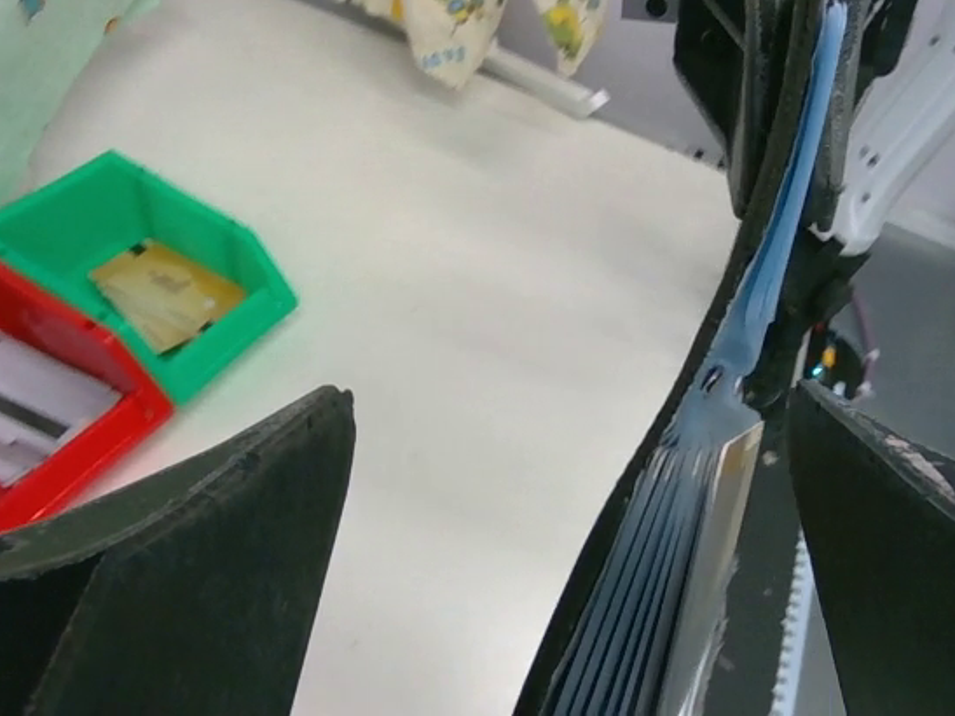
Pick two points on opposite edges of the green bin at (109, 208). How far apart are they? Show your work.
Actual size ≈ 18.2 cm
Edges: (47, 185), (249, 345)
Size in pixels = √((249 − 47)² + (345 − 185)²) = 258 px
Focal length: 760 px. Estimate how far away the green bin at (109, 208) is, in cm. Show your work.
Distance = focal length × actual size / size in pixels = 760 × 18.2 / 258 = 53.6 cm
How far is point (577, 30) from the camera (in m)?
0.66
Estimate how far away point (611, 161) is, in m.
0.82
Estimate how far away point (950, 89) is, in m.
0.50
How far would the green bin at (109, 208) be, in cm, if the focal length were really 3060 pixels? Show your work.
Distance = focal length × actual size / size in pixels = 3060 × 18.2 / 258 = 215.9 cm
